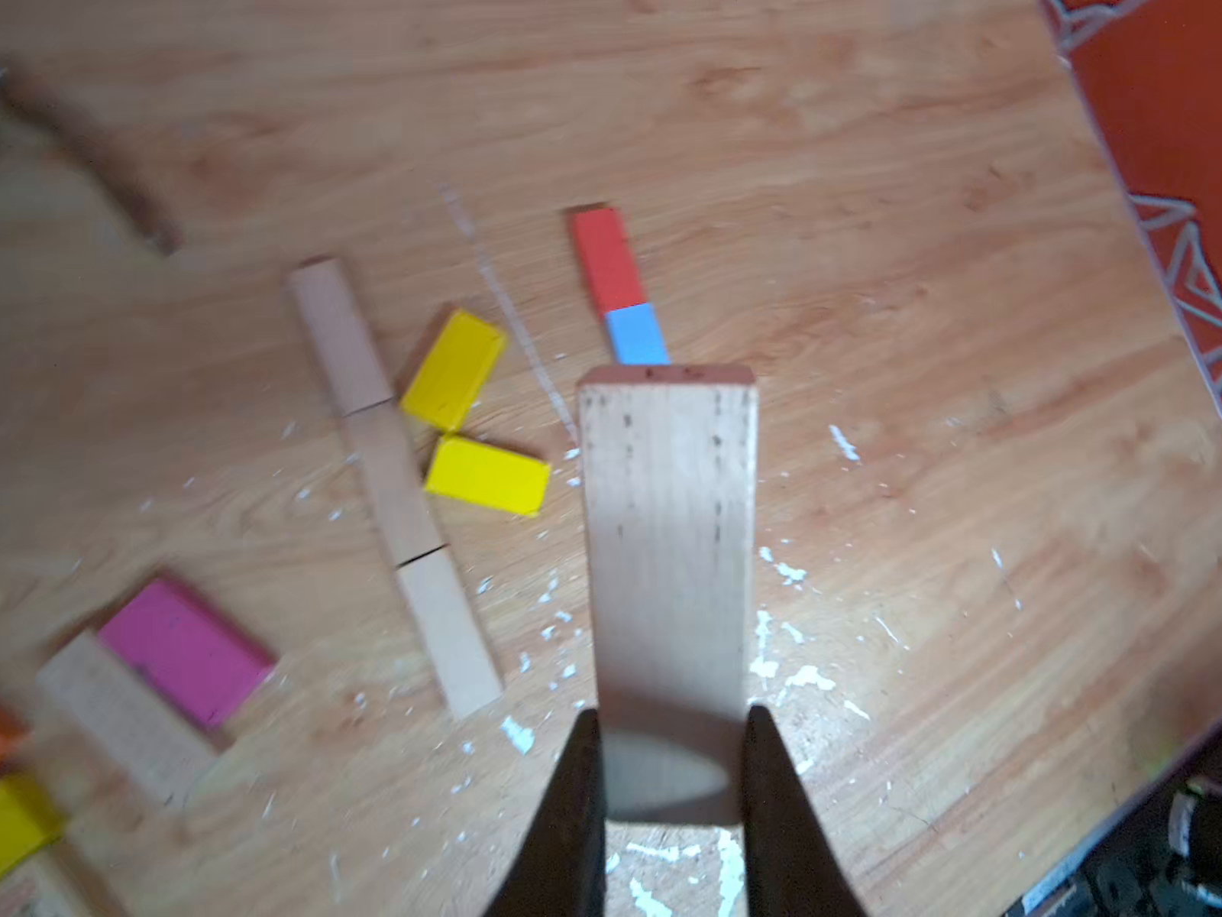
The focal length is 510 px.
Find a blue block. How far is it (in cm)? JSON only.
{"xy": [637, 341], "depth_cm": 30.6}
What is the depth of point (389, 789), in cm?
24.8
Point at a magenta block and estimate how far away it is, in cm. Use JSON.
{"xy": [179, 644], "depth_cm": 22.7}
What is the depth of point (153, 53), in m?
0.273
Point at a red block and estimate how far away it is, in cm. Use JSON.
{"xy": [596, 227], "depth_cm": 31.5}
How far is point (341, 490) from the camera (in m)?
0.264
